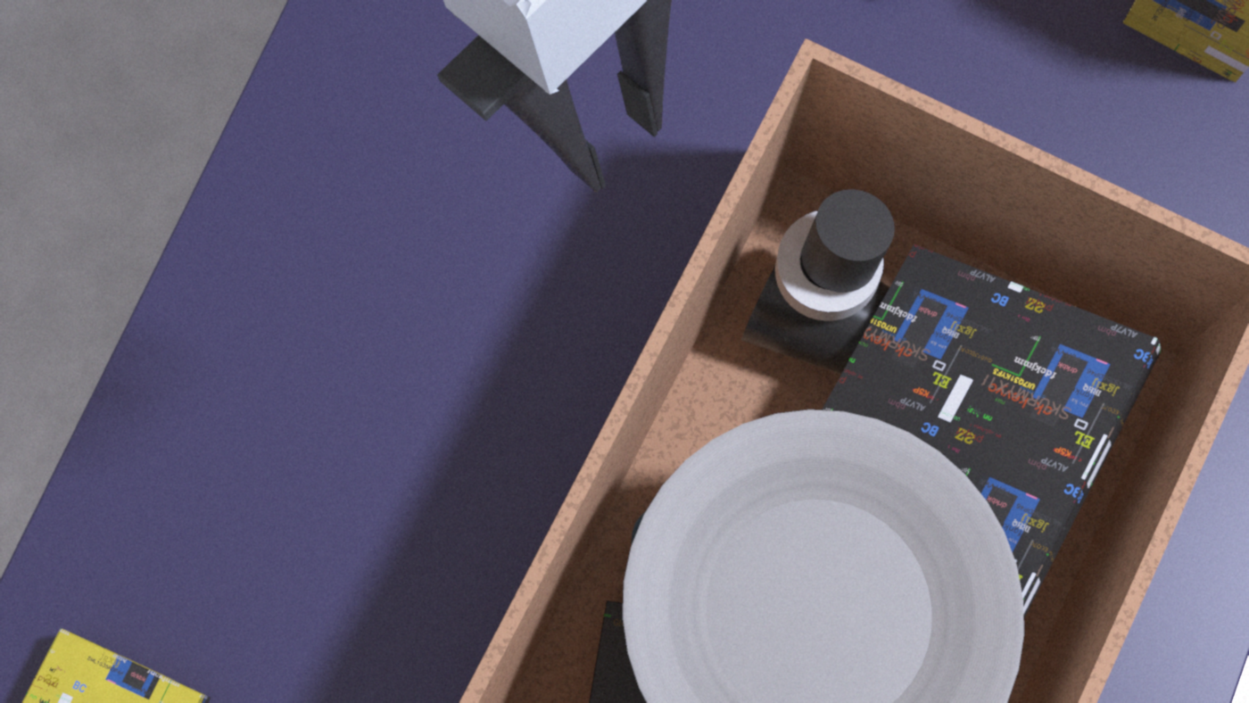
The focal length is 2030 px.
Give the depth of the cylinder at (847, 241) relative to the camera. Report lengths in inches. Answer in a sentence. It's roughly 39.9 inches from the lens.
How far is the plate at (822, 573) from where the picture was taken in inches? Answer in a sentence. It's roughly 38.9 inches from the lens.
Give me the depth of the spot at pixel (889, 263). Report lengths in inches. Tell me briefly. Looks like 45.3 inches.
